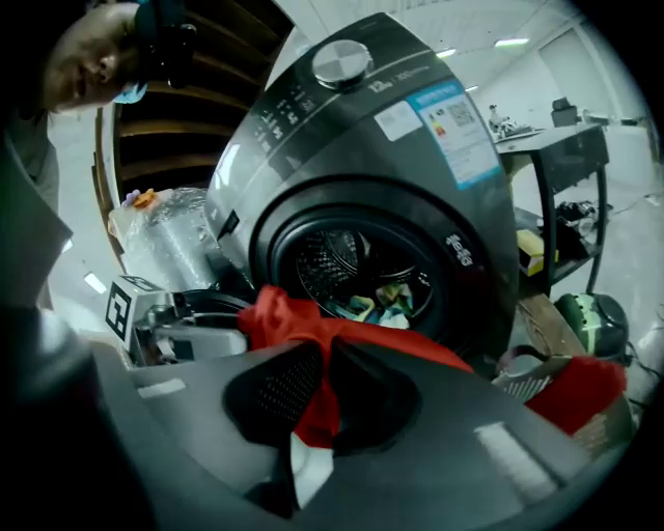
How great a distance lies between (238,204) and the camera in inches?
10.10

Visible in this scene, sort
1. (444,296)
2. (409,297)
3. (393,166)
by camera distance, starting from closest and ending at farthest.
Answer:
(393,166), (444,296), (409,297)

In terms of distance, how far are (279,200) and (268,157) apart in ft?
0.21

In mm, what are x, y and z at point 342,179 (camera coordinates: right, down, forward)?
(14, -97, 174)

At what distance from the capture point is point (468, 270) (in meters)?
0.17

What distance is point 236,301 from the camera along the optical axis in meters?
0.35

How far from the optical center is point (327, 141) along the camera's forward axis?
0.15 metres

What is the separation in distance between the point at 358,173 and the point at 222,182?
0.26m

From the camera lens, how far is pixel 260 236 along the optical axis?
28.4 centimetres

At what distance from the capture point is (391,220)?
18.2 centimetres

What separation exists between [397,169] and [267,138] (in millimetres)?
175

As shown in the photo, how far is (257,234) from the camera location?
28.3 cm

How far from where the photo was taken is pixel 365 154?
14.5 centimetres

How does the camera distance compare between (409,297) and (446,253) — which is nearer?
(446,253)

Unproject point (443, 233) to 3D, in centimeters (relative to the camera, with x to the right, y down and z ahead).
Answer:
(13.3, -3.2, 16.2)

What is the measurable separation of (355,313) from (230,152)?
45.1cm

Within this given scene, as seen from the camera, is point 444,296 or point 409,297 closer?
point 444,296

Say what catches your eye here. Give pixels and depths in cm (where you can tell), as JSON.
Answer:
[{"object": "cloth", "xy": [317, 399]}, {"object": "drum", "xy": [363, 275], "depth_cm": 76.5}, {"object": "metal shelf", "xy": [565, 197]}]
